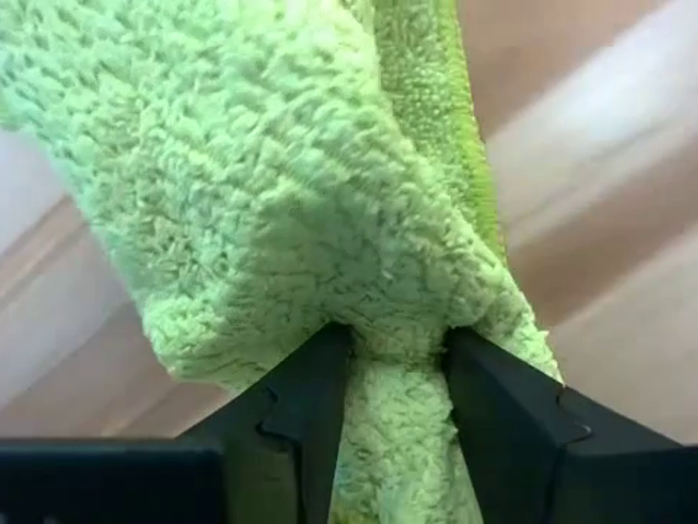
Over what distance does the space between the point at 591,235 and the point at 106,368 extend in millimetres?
132

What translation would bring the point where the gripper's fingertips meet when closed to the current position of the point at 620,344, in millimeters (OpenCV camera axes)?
(52, 0, 1)

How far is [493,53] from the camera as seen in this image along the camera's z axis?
104 mm

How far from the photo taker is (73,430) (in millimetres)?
138

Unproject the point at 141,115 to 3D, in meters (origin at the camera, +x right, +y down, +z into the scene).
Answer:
(-0.039, -0.027, 0.089)

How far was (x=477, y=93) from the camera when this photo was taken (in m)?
0.106

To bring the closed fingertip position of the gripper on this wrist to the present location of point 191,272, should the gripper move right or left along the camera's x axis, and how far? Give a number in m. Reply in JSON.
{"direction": "left", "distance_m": 0.044}

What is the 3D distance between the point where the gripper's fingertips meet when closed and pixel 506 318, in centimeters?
2.6

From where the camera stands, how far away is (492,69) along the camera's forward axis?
0.104 m

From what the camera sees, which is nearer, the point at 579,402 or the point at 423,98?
the point at 579,402

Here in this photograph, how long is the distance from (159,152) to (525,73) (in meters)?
0.079

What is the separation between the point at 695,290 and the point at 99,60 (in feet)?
0.440

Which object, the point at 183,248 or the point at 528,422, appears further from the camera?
the point at 183,248

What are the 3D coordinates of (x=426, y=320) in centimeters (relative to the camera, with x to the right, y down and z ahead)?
(1.6, 1.2, 9.4)

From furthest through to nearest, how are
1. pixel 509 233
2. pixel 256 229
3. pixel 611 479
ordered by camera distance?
pixel 509 233
pixel 256 229
pixel 611 479

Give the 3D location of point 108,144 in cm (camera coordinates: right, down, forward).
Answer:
(-4.5, -2.2, 9.0)

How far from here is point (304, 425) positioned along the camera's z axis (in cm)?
6.2

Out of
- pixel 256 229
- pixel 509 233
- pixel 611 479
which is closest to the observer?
pixel 611 479

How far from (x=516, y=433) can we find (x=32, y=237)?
13.1cm

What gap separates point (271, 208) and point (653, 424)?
0.105 meters

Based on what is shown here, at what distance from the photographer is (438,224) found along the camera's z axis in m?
0.085

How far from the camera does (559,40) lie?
0.331 feet

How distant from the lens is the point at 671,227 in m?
0.104

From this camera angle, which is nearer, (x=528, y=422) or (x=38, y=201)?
(x=528, y=422)

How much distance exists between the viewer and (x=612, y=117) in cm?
10.2

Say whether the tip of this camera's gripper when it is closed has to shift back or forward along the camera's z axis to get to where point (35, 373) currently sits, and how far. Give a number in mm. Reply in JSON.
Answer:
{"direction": "forward", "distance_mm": 27}

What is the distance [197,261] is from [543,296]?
79 millimetres
